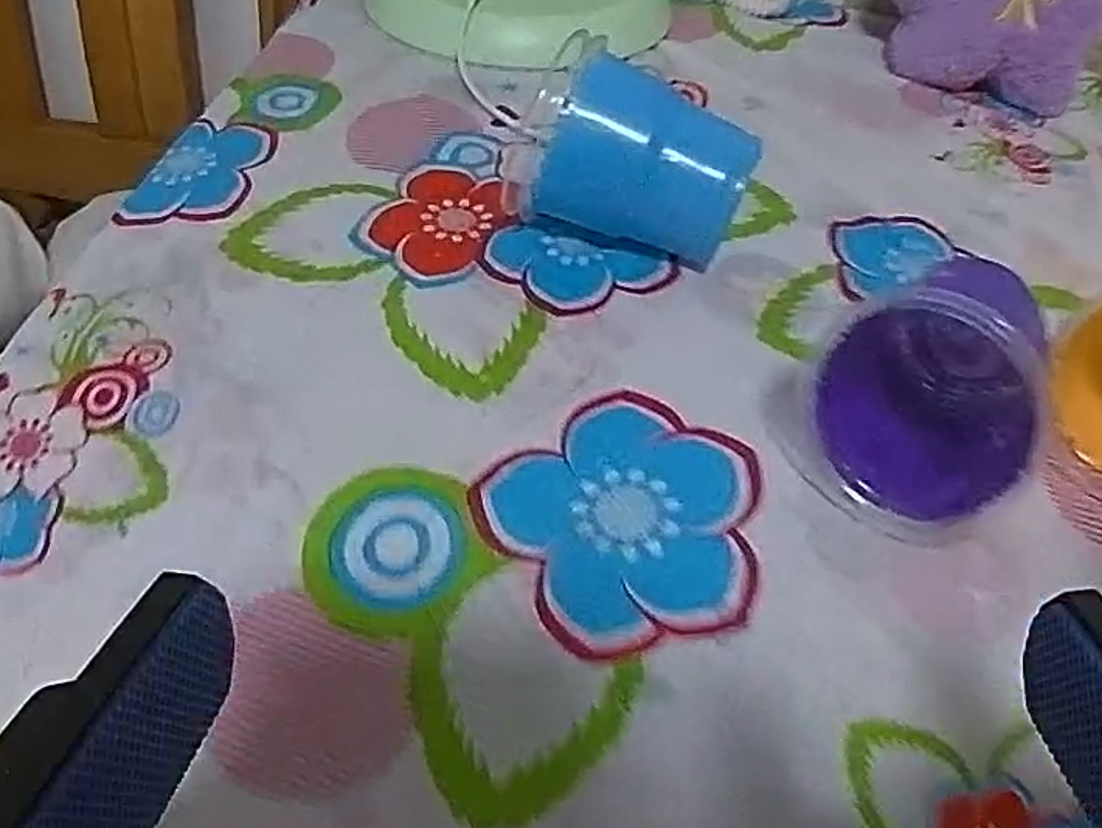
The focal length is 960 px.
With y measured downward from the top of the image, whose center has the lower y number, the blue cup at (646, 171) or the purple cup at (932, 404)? the blue cup
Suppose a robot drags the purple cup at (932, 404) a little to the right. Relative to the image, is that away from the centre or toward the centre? away from the centre
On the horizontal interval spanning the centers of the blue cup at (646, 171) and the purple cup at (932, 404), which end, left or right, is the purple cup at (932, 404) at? right
